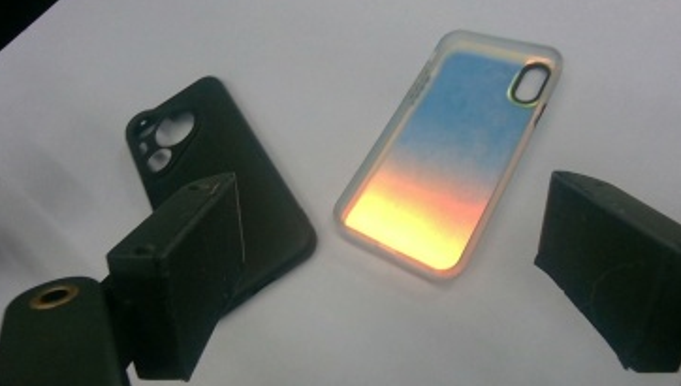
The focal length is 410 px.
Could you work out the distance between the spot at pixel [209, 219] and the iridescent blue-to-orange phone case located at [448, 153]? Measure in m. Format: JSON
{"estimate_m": 0.166}
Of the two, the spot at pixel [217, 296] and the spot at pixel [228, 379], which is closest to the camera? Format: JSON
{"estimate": "spot at pixel [217, 296]"}
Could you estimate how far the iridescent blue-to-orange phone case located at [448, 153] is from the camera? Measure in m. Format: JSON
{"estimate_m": 0.224}
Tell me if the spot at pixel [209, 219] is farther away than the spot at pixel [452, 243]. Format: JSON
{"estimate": false}
